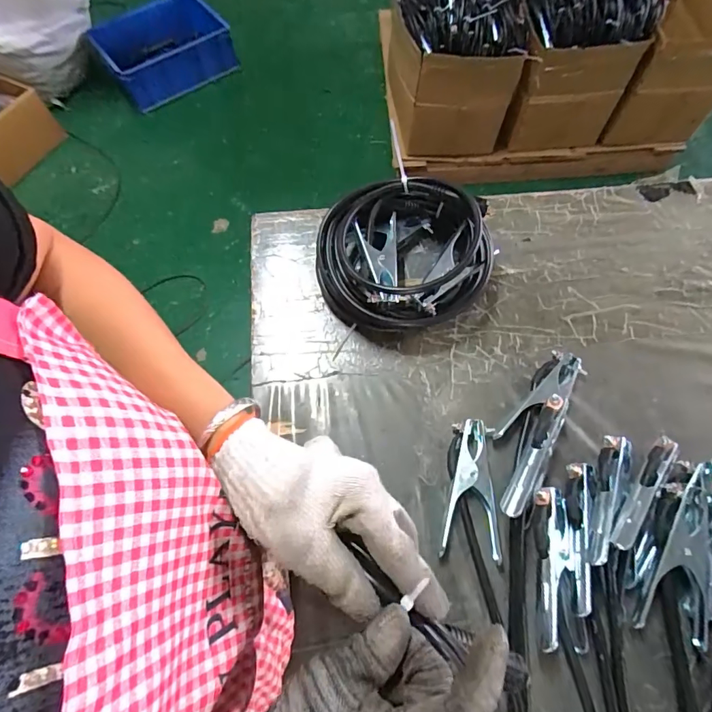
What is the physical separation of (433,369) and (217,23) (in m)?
1.95

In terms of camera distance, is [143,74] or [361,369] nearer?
[361,369]

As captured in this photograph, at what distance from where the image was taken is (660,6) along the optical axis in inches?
40.66

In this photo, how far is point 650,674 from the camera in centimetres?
40.3

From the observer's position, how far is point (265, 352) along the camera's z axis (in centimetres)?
53.0

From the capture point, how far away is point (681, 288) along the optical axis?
0.54 m

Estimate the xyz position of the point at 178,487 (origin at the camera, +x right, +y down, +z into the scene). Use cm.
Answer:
(-8.6, 6.4, 22.4)

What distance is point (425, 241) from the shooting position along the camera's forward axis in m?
0.58

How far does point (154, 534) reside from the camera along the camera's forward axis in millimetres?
211

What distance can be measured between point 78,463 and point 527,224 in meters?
0.57

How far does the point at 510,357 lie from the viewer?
0.52m

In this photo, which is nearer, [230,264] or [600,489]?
[600,489]

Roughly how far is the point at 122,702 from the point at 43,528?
76 mm

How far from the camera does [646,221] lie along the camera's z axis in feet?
1.91

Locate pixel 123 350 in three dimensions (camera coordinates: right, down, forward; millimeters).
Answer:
(-148, -5, 290)

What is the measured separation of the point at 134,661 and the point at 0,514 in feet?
0.27

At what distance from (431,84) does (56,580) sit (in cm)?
134.9

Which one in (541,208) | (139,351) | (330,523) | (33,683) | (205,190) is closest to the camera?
(33,683)

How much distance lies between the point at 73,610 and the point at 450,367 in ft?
1.36

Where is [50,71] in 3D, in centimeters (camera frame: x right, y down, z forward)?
(-121.6, -114.2, 176.8)

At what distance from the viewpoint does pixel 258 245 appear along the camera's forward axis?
1.929ft

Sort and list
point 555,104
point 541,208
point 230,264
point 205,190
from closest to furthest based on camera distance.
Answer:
point 541,208 < point 555,104 < point 230,264 < point 205,190

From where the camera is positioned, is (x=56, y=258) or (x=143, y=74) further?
(x=143, y=74)
